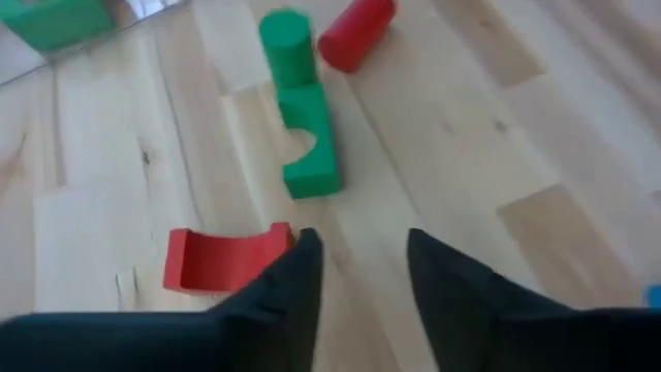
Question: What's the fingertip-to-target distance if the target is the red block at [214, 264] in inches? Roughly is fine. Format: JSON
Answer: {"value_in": 4}

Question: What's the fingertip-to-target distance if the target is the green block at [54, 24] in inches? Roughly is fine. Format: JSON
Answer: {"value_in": 11}

